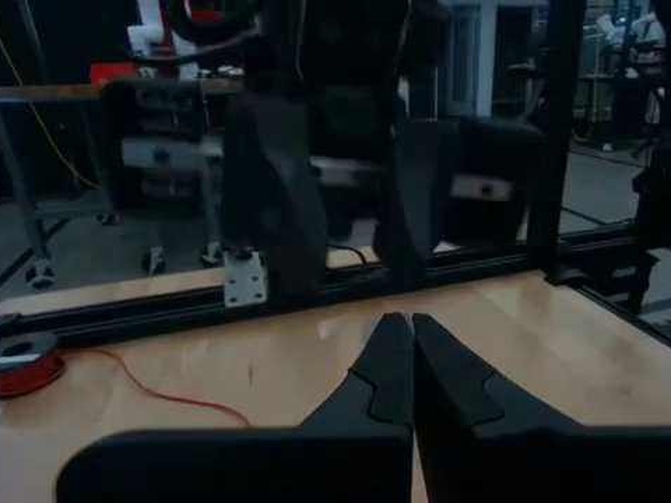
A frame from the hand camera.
> Depth to pixel (274,66), please. [meters] Digits only.
0.20
> Checking: how far is pixel (21,74) from my camera right now? [meters] Digits only.
3.80
> Does pixel (190,351) appear closer to the camera than pixel (607,28) in this picture?
Yes
> i need the depth for pixel (527,28)
[meters] Digits only.
5.07
> Say the depth of pixel (104,88). [meters] Digits only.
0.17
